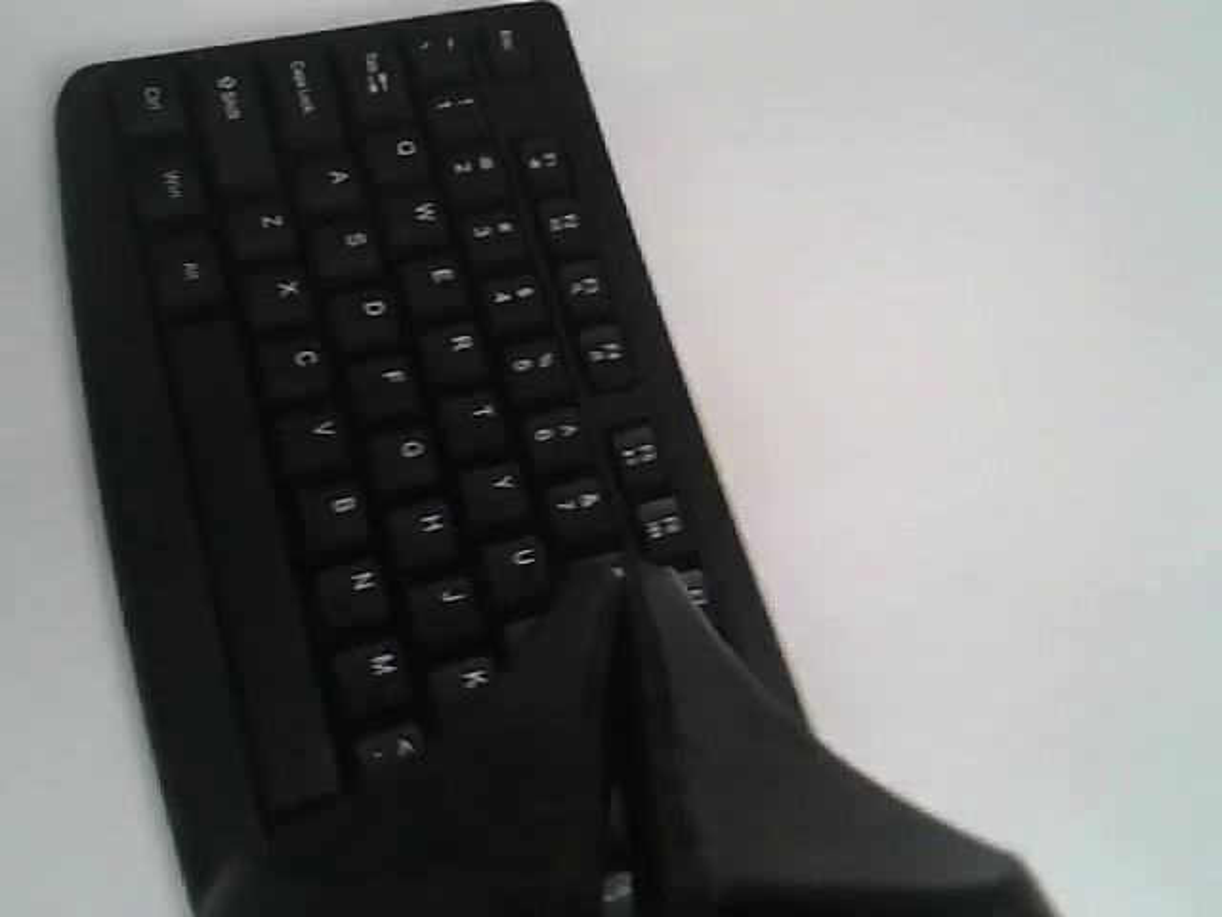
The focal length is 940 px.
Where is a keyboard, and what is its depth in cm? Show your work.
Position in the image: (365, 383)
Edge pixels: (102, 495), (662, 315)
Apparent size = √((662 - 102)² + (495 - 315)²) = 588 px
Physical size ≈ 14.5 cm
Distance from the camera = focal length × physical size / apparent size = 940 × 14.5 / 588 = 23.2 cm
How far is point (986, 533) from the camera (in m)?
0.27
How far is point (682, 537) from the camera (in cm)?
23.5
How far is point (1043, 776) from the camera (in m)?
0.26
